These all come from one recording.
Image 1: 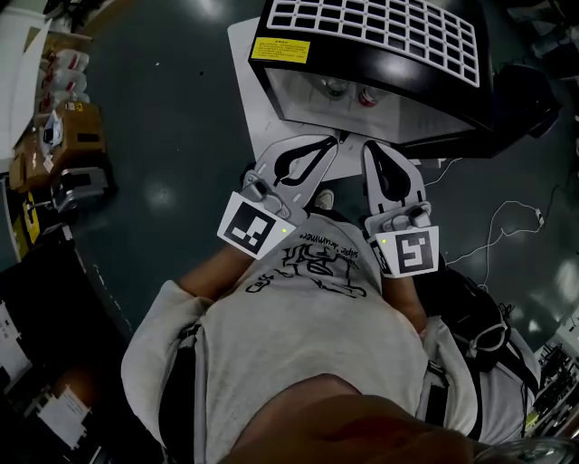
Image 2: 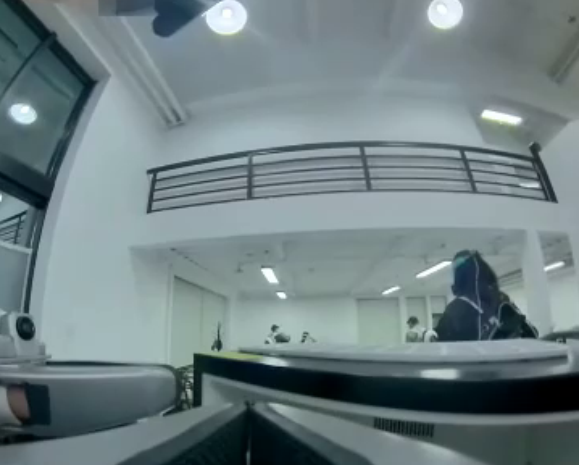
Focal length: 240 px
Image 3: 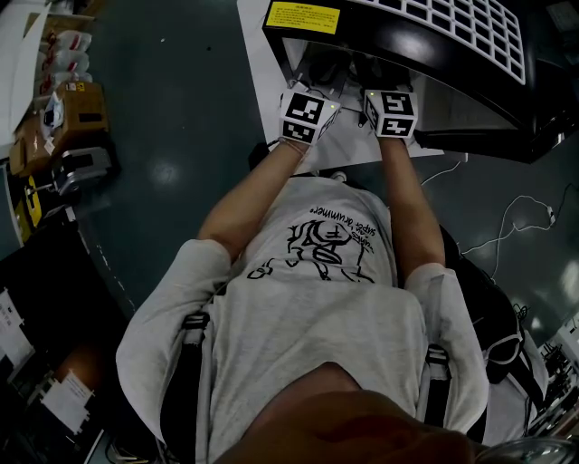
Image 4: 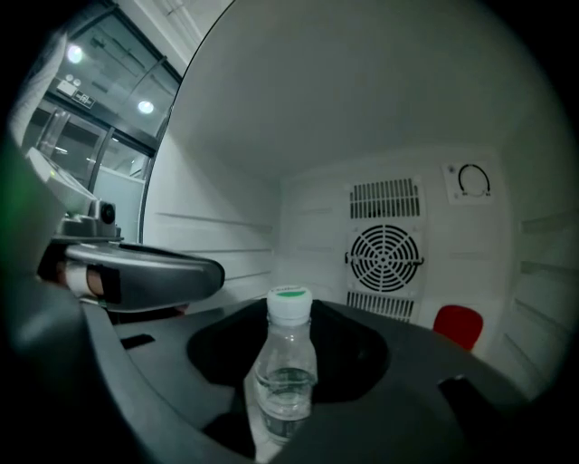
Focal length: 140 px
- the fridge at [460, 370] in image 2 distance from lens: 0.14m
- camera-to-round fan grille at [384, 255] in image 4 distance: 0.14m
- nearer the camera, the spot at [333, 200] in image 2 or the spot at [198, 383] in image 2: the spot at [198, 383] in image 2
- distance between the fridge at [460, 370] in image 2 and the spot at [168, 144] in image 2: 4.71m
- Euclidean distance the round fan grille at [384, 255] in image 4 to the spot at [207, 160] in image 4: 0.25m
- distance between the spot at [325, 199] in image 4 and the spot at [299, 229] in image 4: 0.07m
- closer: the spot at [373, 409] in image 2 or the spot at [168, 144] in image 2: the spot at [373, 409] in image 2
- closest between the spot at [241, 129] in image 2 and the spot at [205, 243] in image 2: the spot at [205, 243] in image 2
